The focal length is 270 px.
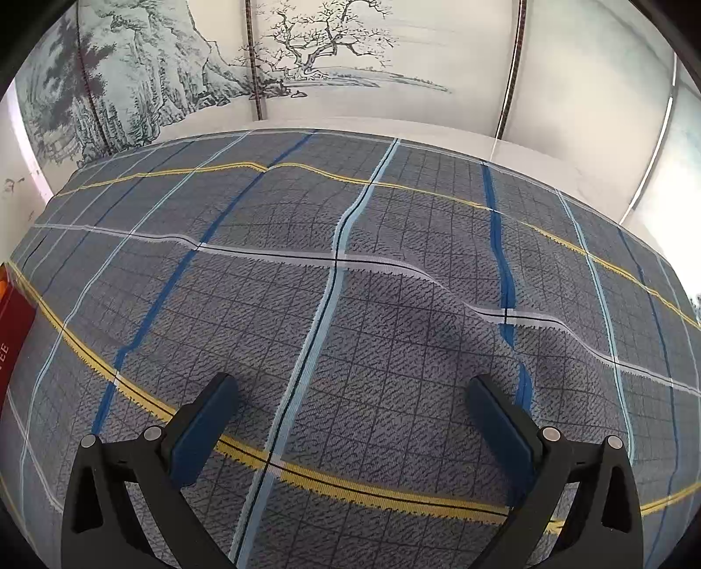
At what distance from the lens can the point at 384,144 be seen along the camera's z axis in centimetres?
26.6

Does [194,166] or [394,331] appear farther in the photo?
[194,166]

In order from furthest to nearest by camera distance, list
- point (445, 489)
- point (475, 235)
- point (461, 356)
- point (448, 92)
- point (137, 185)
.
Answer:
point (448, 92) > point (137, 185) > point (475, 235) > point (461, 356) > point (445, 489)

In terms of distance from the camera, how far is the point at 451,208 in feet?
0.631

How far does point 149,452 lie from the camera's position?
0.051 metres

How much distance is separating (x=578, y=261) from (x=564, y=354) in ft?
0.345

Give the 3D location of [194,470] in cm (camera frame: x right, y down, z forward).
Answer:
(-4.9, 5.5, 6.1)

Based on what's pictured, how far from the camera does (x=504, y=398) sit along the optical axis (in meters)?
0.082

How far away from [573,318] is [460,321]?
3.57 inches

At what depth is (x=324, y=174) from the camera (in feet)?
0.716

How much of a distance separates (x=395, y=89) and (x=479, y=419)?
52.1cm

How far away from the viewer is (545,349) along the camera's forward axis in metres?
0.117

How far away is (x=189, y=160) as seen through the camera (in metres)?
0.267

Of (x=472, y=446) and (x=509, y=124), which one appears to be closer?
(x=472, y=446)

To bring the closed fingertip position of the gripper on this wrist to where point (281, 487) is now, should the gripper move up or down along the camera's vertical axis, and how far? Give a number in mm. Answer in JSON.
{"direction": "down", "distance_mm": 39}

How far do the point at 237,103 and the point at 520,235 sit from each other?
0.578 metres

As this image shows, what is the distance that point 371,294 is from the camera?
0.453ft

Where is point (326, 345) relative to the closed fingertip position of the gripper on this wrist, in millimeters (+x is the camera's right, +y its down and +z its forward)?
(-13, -14, -9)

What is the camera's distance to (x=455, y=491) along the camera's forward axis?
82mm

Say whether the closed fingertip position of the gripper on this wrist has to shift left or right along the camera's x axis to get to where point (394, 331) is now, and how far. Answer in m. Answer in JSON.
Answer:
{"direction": "right", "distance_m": 0.019}

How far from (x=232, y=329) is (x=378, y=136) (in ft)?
0.908

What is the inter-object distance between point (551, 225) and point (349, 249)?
0.623ft

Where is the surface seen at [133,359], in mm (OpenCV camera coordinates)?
(-123, 36, 113)

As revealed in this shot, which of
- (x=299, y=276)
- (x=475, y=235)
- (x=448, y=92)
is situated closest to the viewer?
(x=299, y=276)

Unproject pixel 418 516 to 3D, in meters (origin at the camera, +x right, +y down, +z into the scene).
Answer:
(0.026, 0.086, 0.077)

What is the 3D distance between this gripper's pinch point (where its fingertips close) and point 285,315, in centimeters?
4.4

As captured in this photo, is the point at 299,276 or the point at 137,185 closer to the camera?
the point at 299,276
